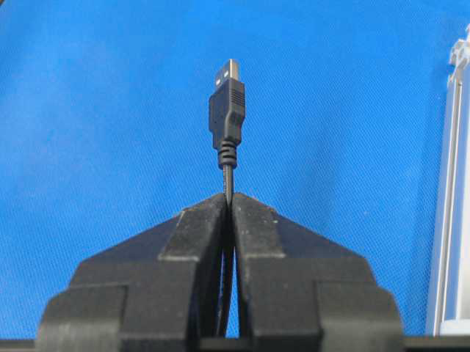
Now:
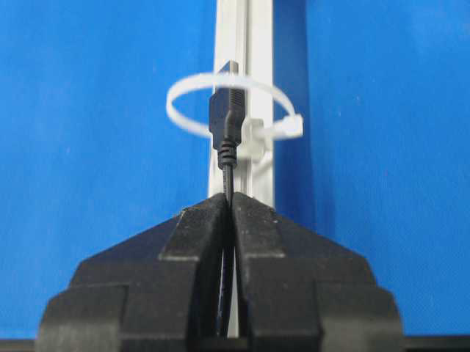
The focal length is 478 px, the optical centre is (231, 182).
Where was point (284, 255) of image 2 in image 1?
on the gripper
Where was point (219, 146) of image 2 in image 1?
moved
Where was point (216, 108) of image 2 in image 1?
moved
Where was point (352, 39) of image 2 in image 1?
out of view
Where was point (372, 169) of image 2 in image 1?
out of view
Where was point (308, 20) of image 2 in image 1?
out of view
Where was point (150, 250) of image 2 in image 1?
on the gripper
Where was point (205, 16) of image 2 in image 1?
[427, 154]
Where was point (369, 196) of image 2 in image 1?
out of view
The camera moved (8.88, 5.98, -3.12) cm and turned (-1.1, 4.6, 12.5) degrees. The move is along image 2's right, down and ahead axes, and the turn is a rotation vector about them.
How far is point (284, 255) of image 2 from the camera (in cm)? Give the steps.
In image 1: it moves with the camera, so can't triangulate
Depth by eye ≈ 9.5 cm
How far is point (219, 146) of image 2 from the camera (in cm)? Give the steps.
In image 1: it moved, so can't triangulate
Depth by eye ≈ 14.9 cm
